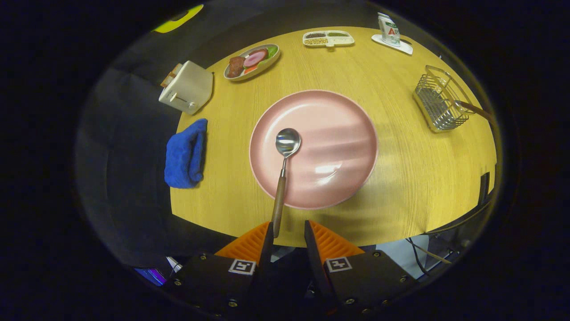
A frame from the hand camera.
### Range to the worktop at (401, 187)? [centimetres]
16.9 centimetres

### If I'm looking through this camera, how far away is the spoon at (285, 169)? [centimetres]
22.8 centimetres

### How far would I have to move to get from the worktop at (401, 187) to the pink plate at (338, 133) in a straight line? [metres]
0.138 metres

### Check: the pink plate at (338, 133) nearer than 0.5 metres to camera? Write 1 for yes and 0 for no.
1

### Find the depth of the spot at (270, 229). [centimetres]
12.7 centimetres

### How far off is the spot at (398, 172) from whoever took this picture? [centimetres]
17.5 centimetres

